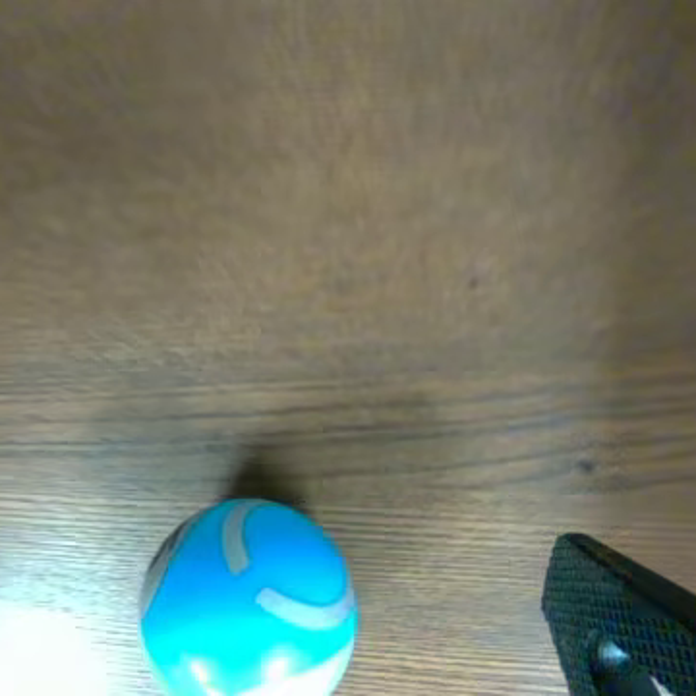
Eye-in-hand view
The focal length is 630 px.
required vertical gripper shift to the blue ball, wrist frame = 4.9 cm down
